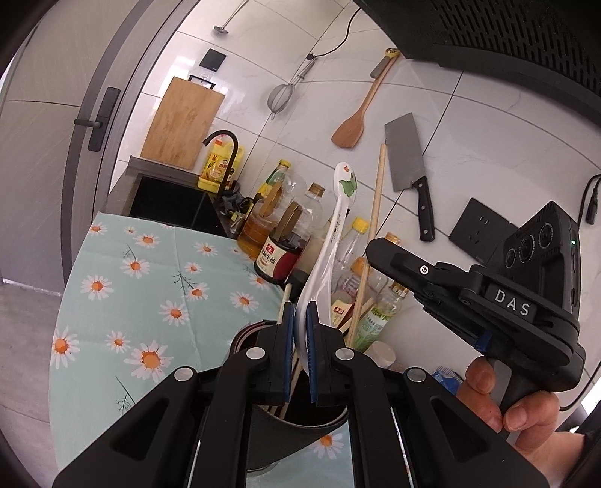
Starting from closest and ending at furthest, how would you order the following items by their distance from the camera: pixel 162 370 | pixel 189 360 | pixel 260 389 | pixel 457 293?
1. pixel 260 389
2. pixel 457 293
3. pixel 162 370
4. pixel 189 360

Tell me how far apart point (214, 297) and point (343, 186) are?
1.184 feet

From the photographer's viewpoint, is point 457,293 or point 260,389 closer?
point 260,389

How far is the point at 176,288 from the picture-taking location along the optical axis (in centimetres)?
37.8

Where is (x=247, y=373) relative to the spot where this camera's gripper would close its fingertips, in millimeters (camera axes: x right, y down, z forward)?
(-18, 6, -62)

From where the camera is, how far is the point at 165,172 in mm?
829

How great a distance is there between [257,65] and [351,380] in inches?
44.39

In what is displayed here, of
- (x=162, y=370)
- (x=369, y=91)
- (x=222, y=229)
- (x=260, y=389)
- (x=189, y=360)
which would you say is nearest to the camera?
(x=260, y=389)

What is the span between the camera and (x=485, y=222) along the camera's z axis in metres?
0.298

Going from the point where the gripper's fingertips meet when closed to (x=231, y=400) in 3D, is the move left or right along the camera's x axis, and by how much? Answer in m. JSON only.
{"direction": "left", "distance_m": 0.020}

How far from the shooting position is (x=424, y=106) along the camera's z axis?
15.81 inches

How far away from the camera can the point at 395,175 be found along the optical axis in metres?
0.443

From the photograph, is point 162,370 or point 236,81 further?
point 236,81

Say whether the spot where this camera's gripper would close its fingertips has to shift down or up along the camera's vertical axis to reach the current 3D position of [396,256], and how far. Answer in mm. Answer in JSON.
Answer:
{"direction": "up", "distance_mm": 31}

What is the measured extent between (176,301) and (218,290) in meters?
0.102

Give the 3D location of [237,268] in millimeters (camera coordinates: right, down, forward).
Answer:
(-157, 41, 549)

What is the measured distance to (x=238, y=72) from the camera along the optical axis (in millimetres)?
751

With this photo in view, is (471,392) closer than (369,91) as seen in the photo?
Yes

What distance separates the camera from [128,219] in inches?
18.10

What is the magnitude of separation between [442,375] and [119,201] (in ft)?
2.819

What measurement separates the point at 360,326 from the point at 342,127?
0.513 m

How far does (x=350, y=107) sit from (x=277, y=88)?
421mm

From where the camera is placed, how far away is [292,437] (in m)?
0.114

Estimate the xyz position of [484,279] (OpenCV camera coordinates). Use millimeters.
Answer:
(90, 14, 87)

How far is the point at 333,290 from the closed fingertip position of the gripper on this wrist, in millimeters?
275

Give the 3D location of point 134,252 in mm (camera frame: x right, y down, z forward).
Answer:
(-341, 3, 385)

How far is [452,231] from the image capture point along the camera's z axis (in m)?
0.344
